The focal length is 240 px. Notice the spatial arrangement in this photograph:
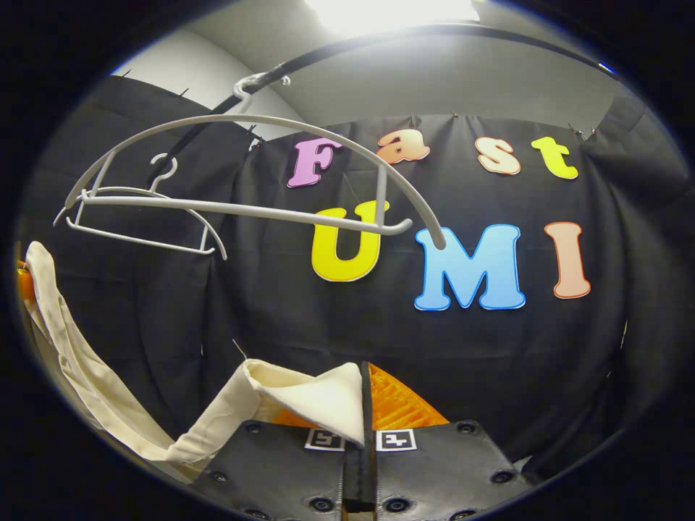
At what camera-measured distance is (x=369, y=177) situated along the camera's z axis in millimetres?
858

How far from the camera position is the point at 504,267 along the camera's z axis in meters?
0.587

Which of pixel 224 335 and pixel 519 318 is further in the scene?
pixel 224 335

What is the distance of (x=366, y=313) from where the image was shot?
2.322 ft

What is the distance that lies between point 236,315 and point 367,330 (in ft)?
1.842

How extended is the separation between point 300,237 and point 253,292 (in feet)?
1.040

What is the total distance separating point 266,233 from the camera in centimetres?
94.6

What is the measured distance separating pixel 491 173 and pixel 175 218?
1.265 metres

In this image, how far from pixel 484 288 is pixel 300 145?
3.644 feet

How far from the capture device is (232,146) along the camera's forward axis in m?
1.020

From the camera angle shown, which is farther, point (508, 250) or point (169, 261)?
point (169, 261)

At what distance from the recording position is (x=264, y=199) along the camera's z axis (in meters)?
1.025

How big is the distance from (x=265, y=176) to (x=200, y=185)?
339 mm

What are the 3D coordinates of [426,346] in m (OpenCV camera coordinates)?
(0.231, 0.289, 0.611)

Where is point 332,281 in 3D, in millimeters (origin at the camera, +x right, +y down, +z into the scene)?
(-51, 80, 788)

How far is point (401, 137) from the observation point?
0.861m

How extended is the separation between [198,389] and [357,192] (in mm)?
1164

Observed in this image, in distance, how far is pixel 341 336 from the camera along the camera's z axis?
0.712 meters

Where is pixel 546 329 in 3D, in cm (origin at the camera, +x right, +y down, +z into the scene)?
(60.8, 23.9, 48.8)

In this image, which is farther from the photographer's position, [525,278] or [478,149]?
[478,149]

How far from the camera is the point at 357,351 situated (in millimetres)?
678
